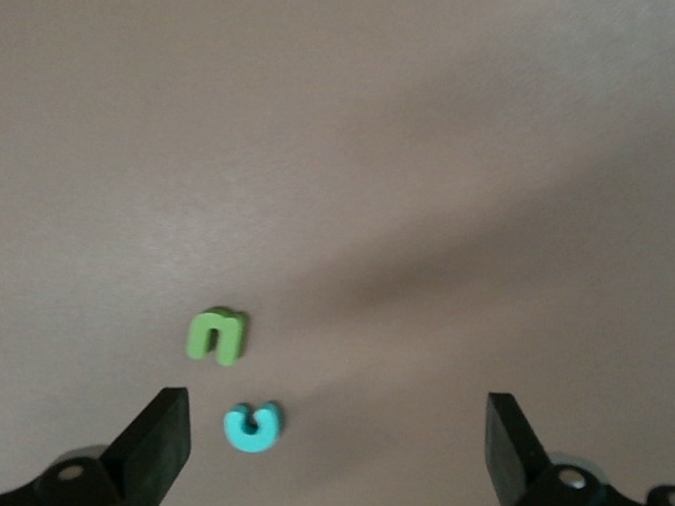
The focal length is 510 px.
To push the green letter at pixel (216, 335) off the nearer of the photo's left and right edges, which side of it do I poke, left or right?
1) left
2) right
2
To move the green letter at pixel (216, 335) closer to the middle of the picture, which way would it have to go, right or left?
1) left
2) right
2
